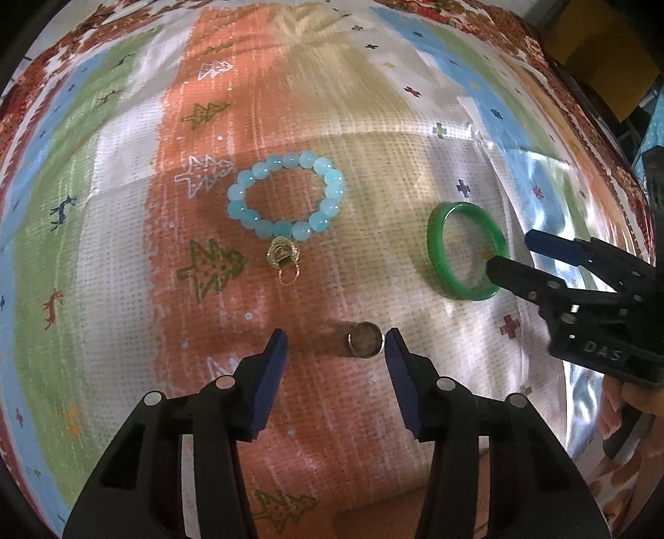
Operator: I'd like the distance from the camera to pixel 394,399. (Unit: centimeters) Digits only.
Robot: 13.2
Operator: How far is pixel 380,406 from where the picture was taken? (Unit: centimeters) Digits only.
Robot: 13.0
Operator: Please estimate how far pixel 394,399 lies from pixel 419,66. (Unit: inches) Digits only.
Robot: 13.5
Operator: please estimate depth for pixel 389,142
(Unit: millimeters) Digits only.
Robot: 174
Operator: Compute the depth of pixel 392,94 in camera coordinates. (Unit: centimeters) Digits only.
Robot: 19.3
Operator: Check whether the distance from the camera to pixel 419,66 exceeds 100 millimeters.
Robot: Yes.
